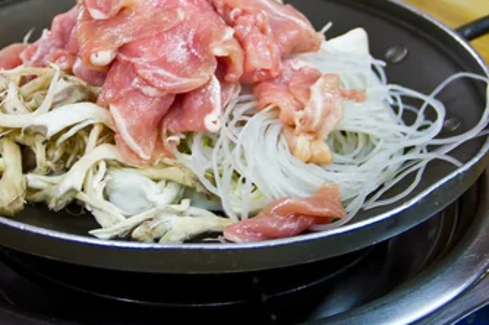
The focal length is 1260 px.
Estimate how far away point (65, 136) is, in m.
0.55
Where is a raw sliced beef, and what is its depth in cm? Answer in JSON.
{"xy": [289, 217], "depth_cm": 52.8}
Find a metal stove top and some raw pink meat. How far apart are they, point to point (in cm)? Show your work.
Metal stove top: pixel (183, 299), depth ≈ 55.3 cm
Raw pink meat: pixel (185, 56), depth ≈ 55.3 cm
Gap across the image ≈ 10.6 cm
Depth gap = 55.3 - 55.3 = 0.0 cm
Total distance = sqrt(gap across the image^2 + depth gap^2) = sqrt(10.6^2 + 0.0^2) = 10.6 cm
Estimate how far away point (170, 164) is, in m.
0.56
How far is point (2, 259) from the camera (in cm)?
58.0
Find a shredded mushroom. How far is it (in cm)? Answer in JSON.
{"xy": [50, 154], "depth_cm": 56.3}
